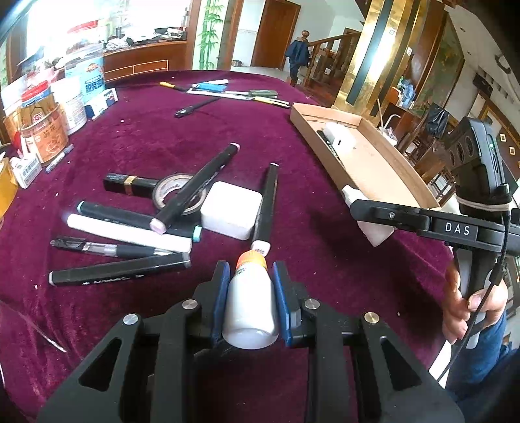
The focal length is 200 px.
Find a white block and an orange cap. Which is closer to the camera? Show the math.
White block: pixel (230, 207), depth ≈ 18.2 cm
Orange cap: pixel (252, 256), depth ≈ 12.6 cm
Depths: 12.6 < 18.2
Closer to the camera: orange cap
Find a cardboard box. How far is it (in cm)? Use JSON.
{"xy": [374, 168], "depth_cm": 32.3}
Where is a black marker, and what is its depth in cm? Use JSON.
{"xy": [175, 206], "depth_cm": 16.3}
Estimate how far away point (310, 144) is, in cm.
32.5
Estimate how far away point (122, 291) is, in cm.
13.4
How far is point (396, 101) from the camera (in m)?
1.53
